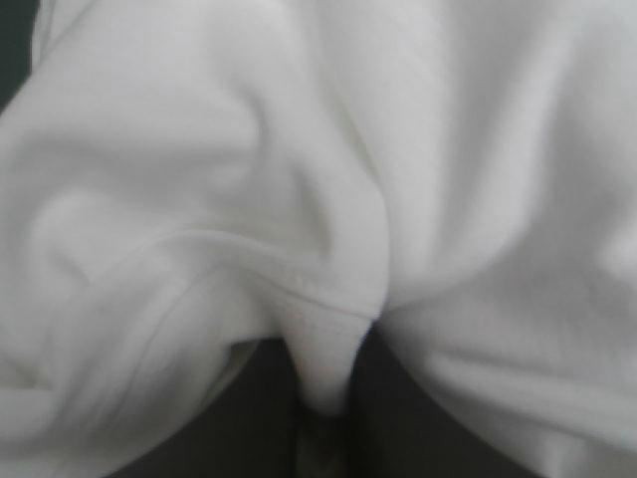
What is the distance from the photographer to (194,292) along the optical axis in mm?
109

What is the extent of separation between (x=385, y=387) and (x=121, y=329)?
0.201 feet

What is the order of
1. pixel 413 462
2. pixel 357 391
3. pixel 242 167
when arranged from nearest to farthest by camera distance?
pixel 413 462 → pixel 357 391 → pixel 242 167

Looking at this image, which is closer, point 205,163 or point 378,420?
point 378,420

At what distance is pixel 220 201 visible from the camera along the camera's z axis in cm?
11.0

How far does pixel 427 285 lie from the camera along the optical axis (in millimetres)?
102

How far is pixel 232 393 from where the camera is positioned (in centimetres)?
8.1

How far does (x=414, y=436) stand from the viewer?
2.73 inches

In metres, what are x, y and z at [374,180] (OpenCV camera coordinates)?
(0.012, -0.007, 0.103)

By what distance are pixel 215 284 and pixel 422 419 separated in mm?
54

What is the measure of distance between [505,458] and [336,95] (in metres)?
0.07

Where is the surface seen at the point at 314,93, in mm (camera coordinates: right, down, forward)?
(-1, -27, 107)

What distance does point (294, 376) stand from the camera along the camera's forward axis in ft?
0.29

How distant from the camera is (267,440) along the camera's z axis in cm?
7.1

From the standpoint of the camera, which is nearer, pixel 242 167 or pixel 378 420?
pixel 378 420

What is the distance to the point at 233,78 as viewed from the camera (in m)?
0.11

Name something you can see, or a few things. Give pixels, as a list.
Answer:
- T-shirt (300, 149)

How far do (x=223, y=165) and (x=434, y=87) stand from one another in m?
0.05
